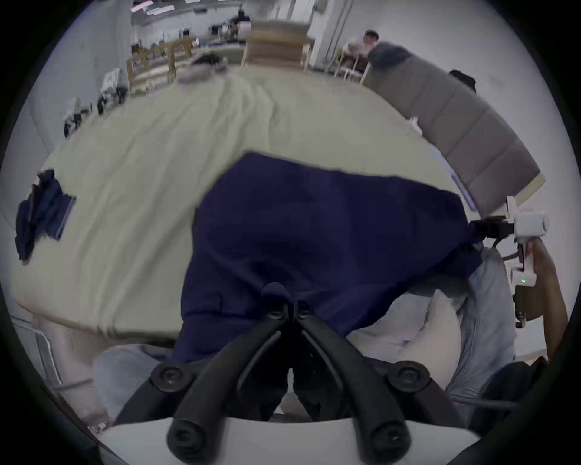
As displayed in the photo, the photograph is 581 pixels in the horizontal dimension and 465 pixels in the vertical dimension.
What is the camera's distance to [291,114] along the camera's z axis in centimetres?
34.3

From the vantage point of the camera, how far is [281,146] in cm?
28.1

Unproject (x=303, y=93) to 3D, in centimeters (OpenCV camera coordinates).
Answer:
(4.3, -44.2, 43.0)

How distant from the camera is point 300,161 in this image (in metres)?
0.271

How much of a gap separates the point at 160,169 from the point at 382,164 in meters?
0.426

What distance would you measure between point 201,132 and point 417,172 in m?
0.510

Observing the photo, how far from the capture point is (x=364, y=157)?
0.316 m

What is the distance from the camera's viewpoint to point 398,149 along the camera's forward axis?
0.380 m

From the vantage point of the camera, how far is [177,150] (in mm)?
237

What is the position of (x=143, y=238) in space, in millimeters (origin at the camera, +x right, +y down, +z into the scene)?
(-184, 7, 165)

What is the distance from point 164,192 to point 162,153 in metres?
0.102

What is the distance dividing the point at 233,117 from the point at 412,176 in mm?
432

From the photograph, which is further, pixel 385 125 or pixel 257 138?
pixel 385 125

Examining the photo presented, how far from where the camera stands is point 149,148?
0.230 m

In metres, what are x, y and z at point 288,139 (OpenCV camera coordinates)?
(-0.004, -0.178, 0.295)

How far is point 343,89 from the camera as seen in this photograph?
1.854 feet

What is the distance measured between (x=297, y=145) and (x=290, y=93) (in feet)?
0.957

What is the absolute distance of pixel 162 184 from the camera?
202mm

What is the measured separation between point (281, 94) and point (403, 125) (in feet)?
1.670

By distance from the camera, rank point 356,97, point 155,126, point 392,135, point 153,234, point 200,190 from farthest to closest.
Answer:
1. point 356,97
2. point 392,135
3. point 155,126
4. point 200,190
5. point 153,234

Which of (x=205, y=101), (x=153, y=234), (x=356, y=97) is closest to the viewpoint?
(x=153, y=234)

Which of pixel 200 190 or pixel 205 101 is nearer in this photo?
pixel 200 190
